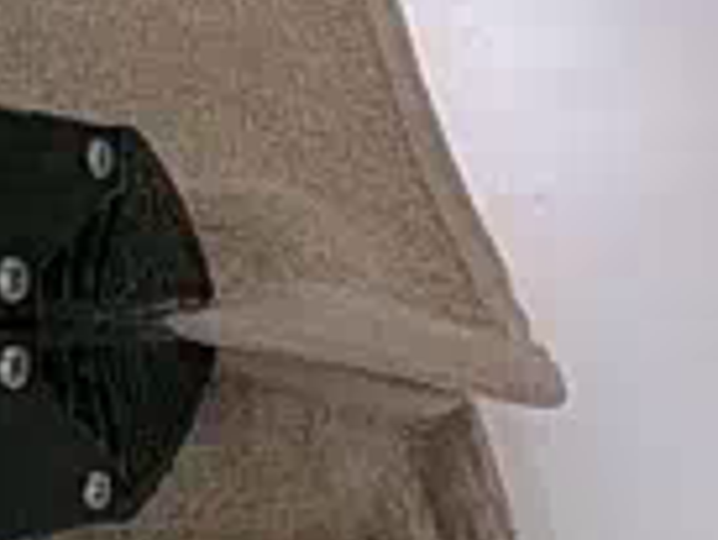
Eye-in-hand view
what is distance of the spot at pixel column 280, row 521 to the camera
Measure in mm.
Its depth is about 258 mm.

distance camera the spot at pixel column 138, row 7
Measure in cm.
Close to 29.7 cm.

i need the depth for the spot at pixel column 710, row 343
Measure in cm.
Maybe 33.2 cm.

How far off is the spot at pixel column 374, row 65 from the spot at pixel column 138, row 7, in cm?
Best guess: 6.1 cm.

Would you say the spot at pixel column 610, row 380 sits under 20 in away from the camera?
yes

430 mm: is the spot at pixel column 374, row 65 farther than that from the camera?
no

